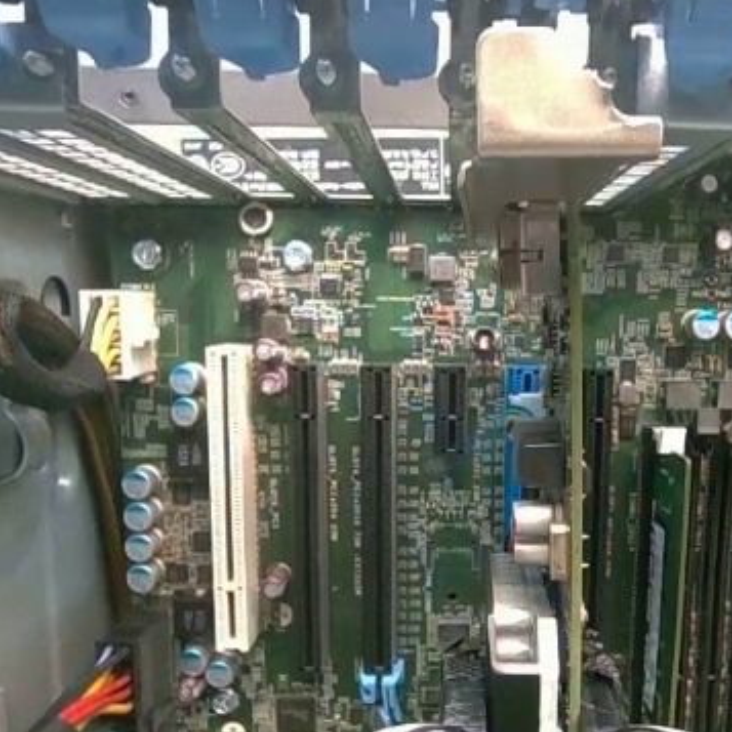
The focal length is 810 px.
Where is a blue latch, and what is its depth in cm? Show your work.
Pixel: (396, 21)
Opposite edges: (349, 25), (435, 25)
Size in pixels = 435 - 349 = 86 px
Physical size ≈ 1.1 cm
Depth = focal length * physical size / size in pixels = 810 * 1.1 / 86 = 10.4 cm
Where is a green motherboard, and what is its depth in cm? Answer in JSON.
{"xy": [427, 298], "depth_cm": 22.9}
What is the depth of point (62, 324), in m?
0.20
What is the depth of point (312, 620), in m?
0.24
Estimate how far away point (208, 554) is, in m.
0.24
